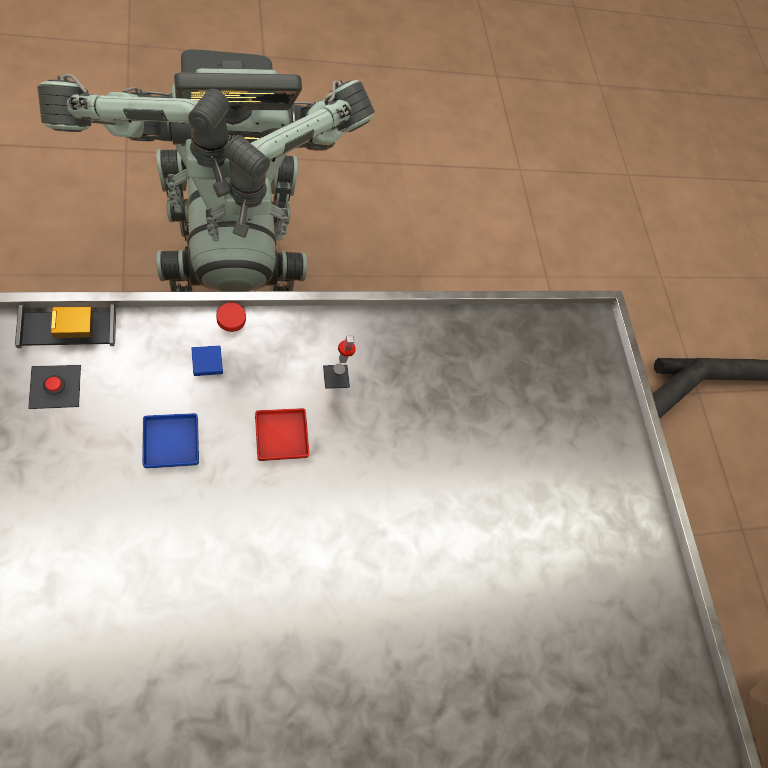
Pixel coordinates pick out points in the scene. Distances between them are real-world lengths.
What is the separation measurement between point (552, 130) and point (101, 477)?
2.846 meters

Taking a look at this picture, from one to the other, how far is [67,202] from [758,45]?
4058mm

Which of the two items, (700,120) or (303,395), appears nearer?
(303,395)

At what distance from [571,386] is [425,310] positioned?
1.415ft

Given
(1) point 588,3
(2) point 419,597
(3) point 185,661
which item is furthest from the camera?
(1) point 588,3

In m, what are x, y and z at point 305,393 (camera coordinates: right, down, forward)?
(-0.186, 0.022, 1.520)

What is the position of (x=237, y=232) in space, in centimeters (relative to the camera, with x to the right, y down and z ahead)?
(-26.4, -27.3, 115.8)

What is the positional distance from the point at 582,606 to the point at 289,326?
95.0 cm

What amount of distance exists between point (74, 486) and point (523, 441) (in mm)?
1024

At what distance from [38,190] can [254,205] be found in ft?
6.001

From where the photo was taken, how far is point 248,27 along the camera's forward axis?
3.112m

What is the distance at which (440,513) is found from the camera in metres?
1.479

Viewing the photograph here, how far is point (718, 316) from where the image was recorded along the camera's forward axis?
3053 millimetres

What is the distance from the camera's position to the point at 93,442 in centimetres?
137.5

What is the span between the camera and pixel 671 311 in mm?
3003

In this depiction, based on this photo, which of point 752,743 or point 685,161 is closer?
point 752,743

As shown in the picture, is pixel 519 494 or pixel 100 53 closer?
pixel 519 494

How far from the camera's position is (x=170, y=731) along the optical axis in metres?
1.208

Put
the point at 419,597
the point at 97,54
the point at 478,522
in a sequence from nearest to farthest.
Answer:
the point at 419,597 < the point at 478,522 < the point at 97,54

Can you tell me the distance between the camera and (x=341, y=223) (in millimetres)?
2795

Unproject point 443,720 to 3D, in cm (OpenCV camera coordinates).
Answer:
(12.2, 68.8, 131.5)

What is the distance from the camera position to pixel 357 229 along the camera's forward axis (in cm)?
280.1

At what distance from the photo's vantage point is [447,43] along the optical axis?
336.8 centimetres
